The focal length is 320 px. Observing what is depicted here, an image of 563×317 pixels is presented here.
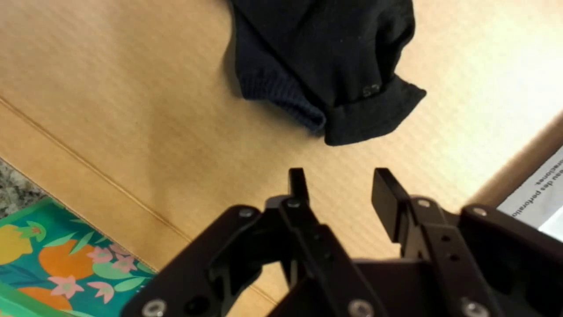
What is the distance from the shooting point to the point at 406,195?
5.36 inches

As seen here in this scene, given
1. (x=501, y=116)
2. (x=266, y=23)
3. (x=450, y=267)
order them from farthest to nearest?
1. (x=501, y=116)
2. (x=266, y=23)
3. (x=450, y=267)

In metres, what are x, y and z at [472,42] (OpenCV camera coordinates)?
(0.124, -0.076, 0.212)

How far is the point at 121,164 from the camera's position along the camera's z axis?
0.23 m

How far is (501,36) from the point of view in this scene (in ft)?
0.69

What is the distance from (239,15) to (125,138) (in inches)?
4.54

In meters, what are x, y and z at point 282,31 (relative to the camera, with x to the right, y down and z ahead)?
(-0.001, -0.080, 0.202)

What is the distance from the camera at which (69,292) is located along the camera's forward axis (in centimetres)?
17.6

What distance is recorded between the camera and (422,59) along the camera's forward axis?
0.702 ft

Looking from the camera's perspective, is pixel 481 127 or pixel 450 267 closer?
pixel 450 267

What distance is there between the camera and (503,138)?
0.738ft

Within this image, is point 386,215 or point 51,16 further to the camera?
point 51,16

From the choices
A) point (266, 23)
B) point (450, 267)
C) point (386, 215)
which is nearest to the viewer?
point (450, 267)

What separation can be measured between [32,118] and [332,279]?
0.24 meters

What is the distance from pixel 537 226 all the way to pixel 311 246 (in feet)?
0.70

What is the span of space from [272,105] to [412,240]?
13.8 cm

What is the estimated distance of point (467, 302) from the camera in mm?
70

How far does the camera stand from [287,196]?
0.13m

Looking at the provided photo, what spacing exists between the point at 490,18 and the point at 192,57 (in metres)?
0.20

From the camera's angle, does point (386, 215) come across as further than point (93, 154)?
No

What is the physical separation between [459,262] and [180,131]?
190 mm

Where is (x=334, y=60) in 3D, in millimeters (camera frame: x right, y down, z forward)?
(32, -62, 203)

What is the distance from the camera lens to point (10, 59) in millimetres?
217
